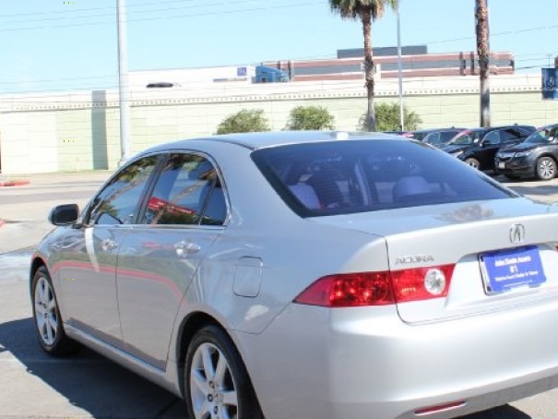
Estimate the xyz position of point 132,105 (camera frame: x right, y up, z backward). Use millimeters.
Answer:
(-10142, 7225, -60866)

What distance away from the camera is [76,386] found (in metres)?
6.02

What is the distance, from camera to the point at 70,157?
202 feet

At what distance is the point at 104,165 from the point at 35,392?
5744 cm

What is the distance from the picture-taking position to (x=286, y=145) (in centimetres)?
479

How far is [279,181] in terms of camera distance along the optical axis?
436 cm

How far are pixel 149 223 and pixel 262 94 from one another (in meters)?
55.5

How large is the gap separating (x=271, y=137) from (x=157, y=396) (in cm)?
188

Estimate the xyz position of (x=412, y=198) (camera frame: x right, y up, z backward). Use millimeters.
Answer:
(680, 53, -4367)

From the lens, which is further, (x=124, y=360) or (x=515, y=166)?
(x=515, y=166)

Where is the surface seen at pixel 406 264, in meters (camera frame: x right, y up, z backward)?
(0.53, -0.23, -3.62)

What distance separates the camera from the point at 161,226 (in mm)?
5008

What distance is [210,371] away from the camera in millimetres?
4296

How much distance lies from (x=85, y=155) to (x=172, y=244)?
2292 inches

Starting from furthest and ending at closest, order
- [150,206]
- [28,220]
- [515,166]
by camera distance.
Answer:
1. [515,166]
2. [28,220]
3. [150,206]

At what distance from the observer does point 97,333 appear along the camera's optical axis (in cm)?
576

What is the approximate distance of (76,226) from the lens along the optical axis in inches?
246

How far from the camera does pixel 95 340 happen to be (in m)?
5.78

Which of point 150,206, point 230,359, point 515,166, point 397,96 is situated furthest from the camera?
point 397,96

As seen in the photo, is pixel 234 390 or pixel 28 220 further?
pixel 28 220

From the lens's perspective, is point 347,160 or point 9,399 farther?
point 9,399

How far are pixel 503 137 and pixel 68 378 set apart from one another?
2456cm

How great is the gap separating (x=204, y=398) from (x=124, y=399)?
142 cm
